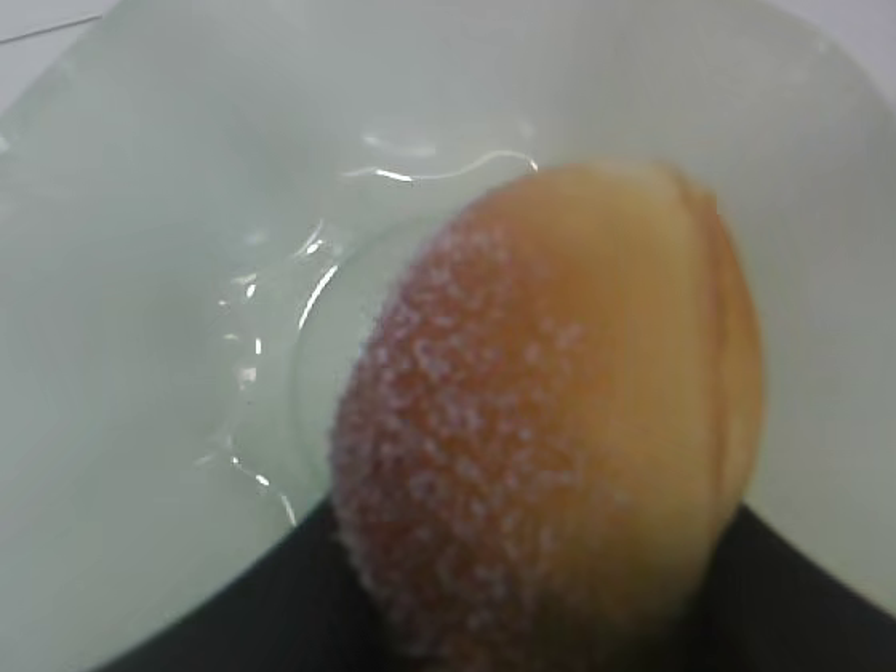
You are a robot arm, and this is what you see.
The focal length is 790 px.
Need to align with the bread: what's my horizontal and vertical correction in centimetres?
Answer: Roughly 0.1 centimeters to the right and 3.1 centimeters up.
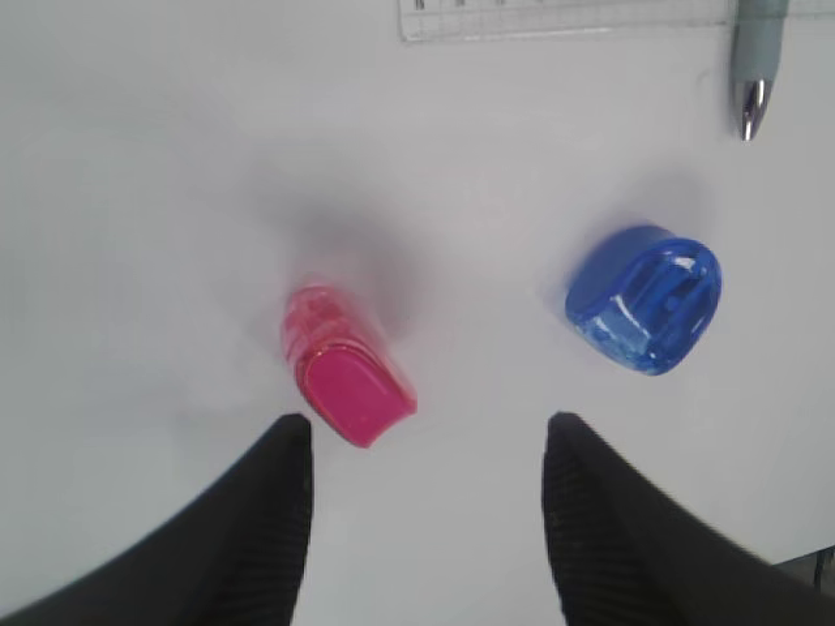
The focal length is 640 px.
Need to align with the pink pencil sharpener @ (349, 378): what's my horizontal and vertical correction in centimetres?
Answer: Roughly 1.8 centimeters to the left and 0.3 centimeters up.
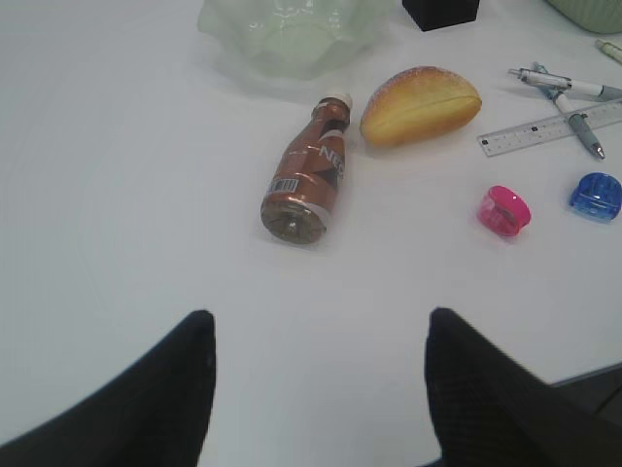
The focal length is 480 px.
Need to align with the bread: what's my horizontal and vertical correction in centimetres?
Answer: Roughly 9.8 centimeters to the right and 1.3 centimeters up.
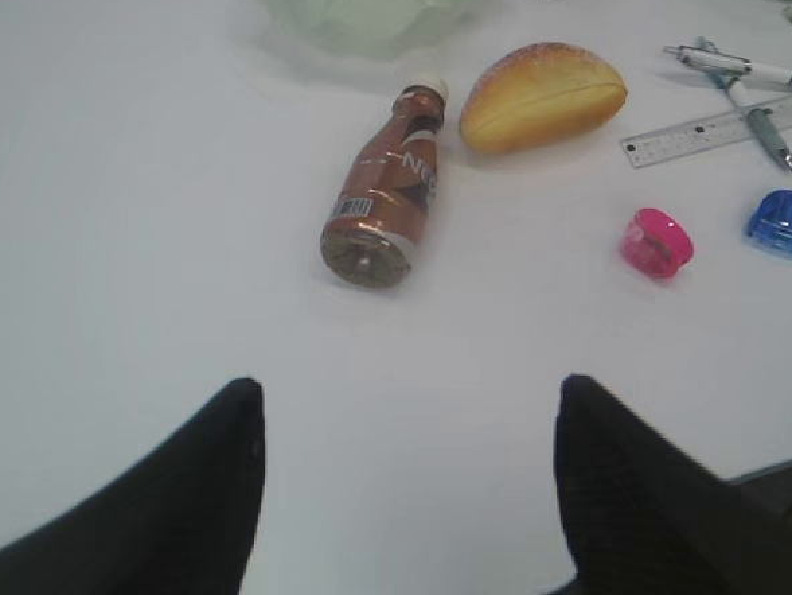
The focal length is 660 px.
Need to align with the bread: what's my horizontal and vertical correction in centimetres?
Answer: Roughly 9.4 centimeters to the right and 1.2 centimeters up.
